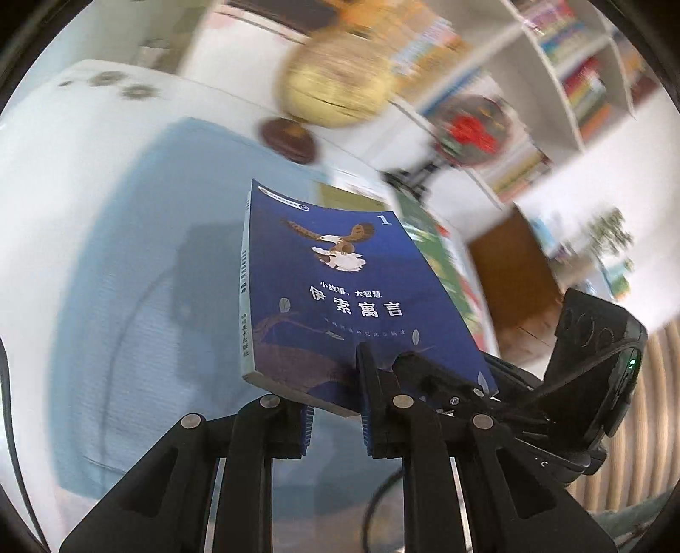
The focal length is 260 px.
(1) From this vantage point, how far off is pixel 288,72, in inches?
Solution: 11.1 inches
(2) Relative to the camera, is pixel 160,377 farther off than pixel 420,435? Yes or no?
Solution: Yes
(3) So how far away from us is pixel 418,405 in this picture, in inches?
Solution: 3.0 inches
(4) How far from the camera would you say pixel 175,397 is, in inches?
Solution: 6.5 inches
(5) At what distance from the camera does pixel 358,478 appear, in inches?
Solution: 8.8 inches
